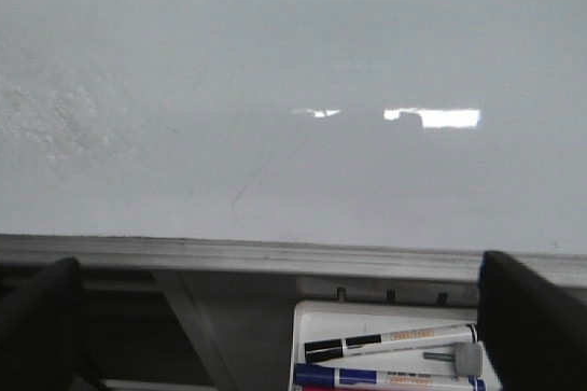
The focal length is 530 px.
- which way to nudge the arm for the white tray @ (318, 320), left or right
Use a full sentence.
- Compared with the jaws, the white tray @ (318, 320) is off to the right.
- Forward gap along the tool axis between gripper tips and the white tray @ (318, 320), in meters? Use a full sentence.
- Projected onto the approach axis, the distance from the fingertips to the white tray @ (318, 320) comes to 0.258 meters.
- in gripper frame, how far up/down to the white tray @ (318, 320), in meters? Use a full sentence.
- In the tool frame, the vertical correction needed to align with the white tray @ (318, 320) is 0.214 meters down.
